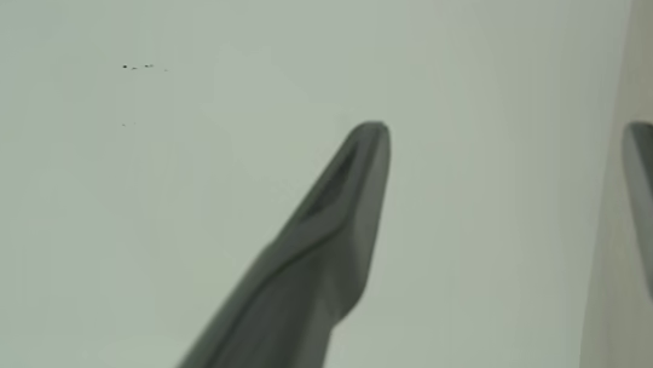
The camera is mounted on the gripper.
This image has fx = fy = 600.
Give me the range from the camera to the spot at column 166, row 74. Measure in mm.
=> The camera is 738 millimeters from the spot at column 166, row 74.
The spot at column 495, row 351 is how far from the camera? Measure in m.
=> 1.05 meters, roughly.
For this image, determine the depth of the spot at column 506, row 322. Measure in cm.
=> About 98 centimeters.
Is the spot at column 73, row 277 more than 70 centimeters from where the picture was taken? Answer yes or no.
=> Yes.
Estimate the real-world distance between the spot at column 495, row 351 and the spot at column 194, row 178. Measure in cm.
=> That's roughly 59 centimeters.
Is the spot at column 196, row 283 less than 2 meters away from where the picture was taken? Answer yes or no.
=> Yes.
